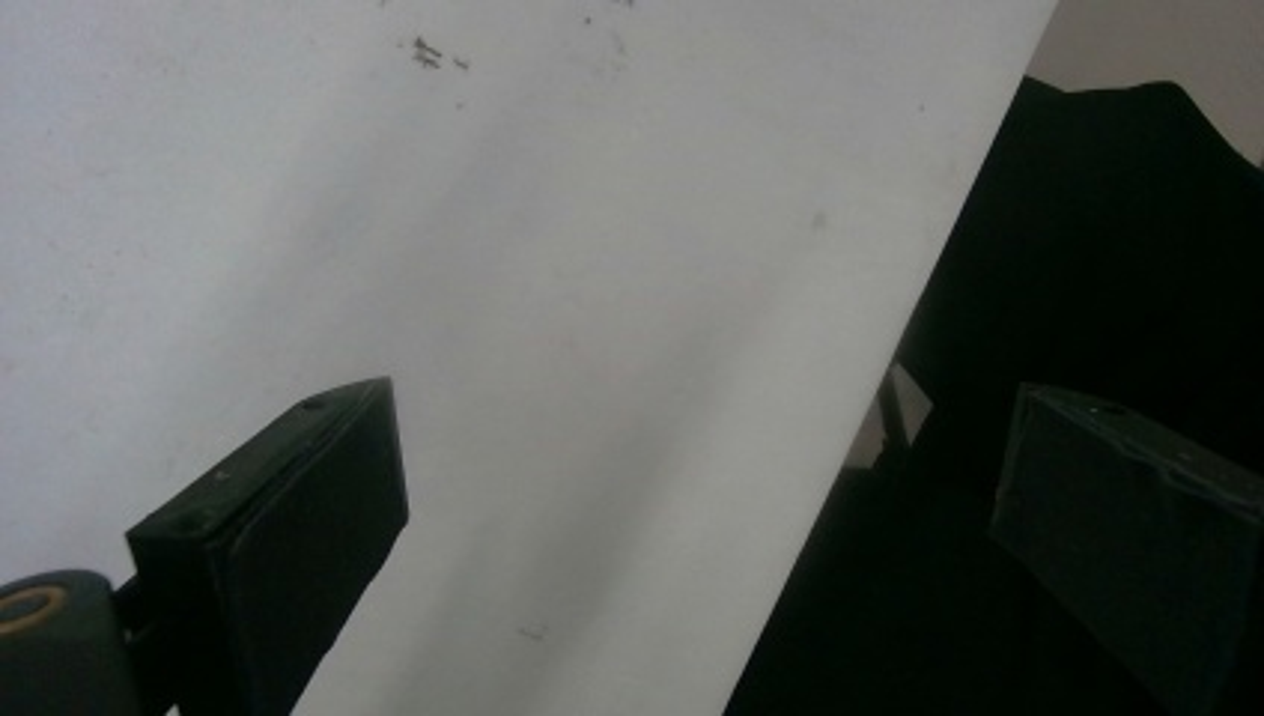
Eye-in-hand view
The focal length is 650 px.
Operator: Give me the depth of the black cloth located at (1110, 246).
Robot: roughly 0.329 m
